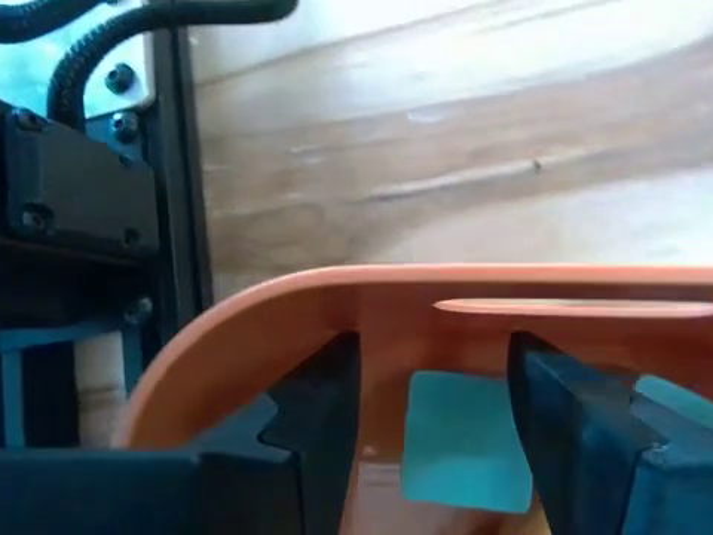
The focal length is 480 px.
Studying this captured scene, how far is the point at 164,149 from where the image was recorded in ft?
0.500

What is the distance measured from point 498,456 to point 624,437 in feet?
0.189

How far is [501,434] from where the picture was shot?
0.113 meters

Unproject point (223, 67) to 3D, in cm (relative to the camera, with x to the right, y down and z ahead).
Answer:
(-4.7, -7.1, 17.4)

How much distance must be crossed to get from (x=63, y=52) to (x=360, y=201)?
4.17 inches

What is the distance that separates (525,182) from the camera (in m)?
0.146

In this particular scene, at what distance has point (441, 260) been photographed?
0.150m

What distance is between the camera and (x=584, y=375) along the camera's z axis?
0.258 feet

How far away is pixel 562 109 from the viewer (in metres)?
0.145

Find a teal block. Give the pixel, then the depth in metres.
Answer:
[464, 440], 0.115 metres

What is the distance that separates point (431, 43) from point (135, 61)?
0.306 ft

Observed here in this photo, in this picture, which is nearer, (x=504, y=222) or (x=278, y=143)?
(x=504, y=222)

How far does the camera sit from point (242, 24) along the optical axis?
17.4 cm

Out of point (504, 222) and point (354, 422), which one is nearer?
point (354, 422)

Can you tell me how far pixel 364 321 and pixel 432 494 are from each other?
48 mm

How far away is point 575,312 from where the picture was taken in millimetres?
111

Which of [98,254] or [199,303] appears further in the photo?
[199,303]

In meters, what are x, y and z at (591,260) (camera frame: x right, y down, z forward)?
(0.071, -0.002, 0.140)
